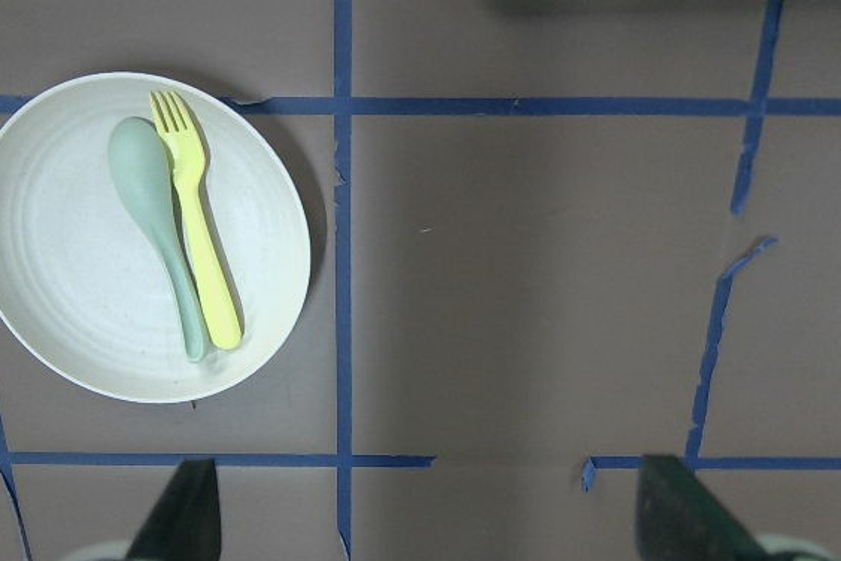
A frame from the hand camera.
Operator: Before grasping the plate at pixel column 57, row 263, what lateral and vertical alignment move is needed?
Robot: left by 21.7 cm and up by 0.6 cm
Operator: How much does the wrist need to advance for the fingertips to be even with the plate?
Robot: 27.8 cm
